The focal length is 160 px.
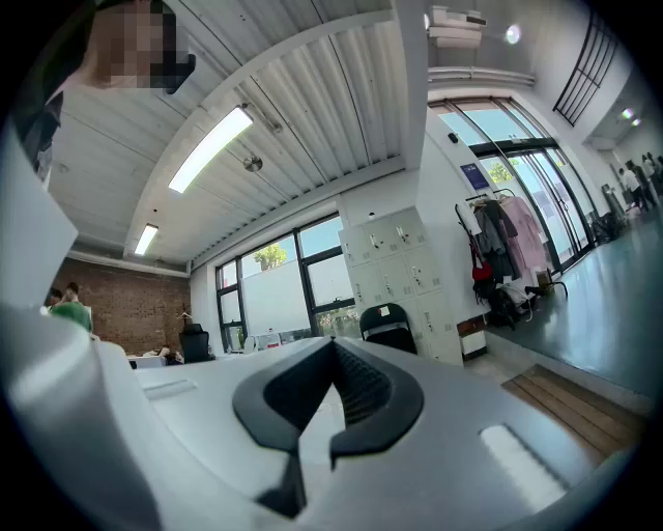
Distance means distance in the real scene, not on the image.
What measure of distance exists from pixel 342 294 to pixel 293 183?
1862mm

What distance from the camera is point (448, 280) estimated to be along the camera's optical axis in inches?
65.13

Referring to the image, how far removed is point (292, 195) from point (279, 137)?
41.61 inches

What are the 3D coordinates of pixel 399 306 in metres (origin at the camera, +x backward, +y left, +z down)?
(-1.379, -0.611, 0.425)

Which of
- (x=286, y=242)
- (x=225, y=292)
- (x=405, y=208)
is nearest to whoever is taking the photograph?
(x=405, y=208)

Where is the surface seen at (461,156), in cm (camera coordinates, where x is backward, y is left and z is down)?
(-177.8, -201.0, -166.7)

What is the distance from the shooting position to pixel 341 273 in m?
2.429

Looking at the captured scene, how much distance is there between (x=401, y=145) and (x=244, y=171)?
7.146 ft

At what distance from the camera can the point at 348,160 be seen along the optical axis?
2.011m

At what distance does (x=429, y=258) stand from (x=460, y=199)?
1202 millimetres

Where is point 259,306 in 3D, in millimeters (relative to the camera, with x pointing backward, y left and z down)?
(-2873, 1495, 900)

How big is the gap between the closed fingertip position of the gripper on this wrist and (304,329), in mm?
2644

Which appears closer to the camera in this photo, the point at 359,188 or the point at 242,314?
the point at 359,188

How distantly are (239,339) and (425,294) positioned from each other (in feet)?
11.994

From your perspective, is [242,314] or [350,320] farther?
[242,314]

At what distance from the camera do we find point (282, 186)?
2185mm

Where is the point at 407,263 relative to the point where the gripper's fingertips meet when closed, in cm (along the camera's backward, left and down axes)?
(-133.3, -72.0, -2.8)

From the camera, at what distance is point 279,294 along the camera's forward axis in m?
2.751

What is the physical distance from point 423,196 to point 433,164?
650 mm

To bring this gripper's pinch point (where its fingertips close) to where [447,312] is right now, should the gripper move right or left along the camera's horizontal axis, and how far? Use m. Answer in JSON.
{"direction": "right", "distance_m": 1.056}

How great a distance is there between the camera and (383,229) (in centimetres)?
158.0

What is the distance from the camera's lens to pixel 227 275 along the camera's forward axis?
11.163ft

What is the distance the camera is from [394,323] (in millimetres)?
1346

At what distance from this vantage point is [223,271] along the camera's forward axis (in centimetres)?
349.1

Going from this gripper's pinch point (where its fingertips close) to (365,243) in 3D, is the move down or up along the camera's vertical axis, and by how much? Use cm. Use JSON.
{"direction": "up", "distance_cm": 24.5}

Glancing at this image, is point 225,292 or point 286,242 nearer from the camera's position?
point 286,242

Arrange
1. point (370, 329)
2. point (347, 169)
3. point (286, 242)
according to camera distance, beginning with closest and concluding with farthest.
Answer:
point (370, 329), point (347, 169), point (286, 242)
